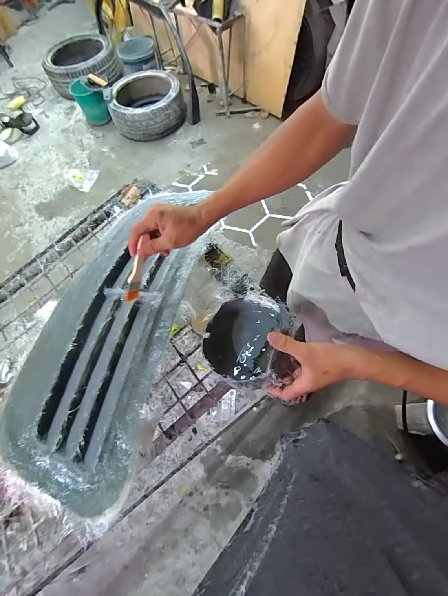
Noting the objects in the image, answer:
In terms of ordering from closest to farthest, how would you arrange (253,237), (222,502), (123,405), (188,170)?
(123,405) → (222,502) → (253,237) → (188,170)

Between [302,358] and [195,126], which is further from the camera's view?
[195,126]

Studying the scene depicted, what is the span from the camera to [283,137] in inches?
14.86

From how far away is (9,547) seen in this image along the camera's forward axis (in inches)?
18.22

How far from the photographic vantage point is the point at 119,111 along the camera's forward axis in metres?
1.841

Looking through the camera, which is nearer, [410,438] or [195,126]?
[410,438]

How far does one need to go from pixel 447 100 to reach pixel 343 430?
96.1 centimetres

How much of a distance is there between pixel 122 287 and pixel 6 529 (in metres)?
0.486

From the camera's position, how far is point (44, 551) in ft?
1.498

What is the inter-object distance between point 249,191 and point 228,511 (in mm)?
1206

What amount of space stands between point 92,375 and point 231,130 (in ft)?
7.035

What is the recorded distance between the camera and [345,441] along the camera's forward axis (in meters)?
0.874

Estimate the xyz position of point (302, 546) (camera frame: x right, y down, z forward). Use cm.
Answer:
(22.8, 72.3, 78.1)

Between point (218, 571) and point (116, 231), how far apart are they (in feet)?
3.735

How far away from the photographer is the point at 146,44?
2060 millimetres

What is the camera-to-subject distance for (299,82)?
1907 mm

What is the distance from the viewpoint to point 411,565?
607 millimetres

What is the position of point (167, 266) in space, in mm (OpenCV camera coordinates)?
(-121, -68, 547)

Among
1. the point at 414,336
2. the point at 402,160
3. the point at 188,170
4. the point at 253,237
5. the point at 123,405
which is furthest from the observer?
the point at 188,170

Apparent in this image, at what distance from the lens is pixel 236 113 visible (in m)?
2.041

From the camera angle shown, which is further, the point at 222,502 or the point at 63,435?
the point at 222,502

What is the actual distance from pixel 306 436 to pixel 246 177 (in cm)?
101.7

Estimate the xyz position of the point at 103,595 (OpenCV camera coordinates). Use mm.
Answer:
(-448, 1098, 973)
